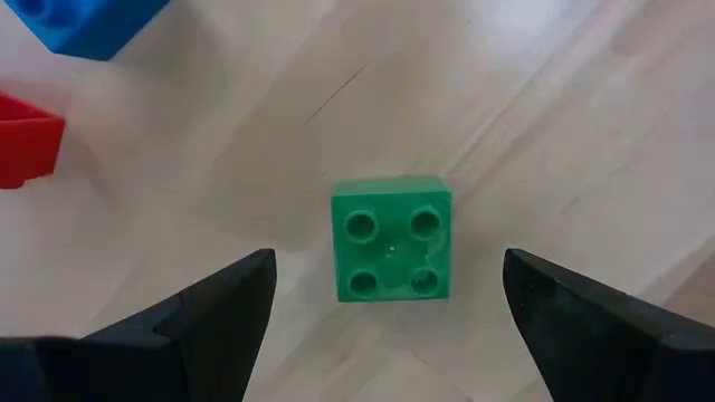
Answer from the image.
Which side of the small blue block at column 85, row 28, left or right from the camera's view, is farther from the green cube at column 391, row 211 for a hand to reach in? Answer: left
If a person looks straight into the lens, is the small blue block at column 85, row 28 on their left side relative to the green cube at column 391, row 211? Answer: no
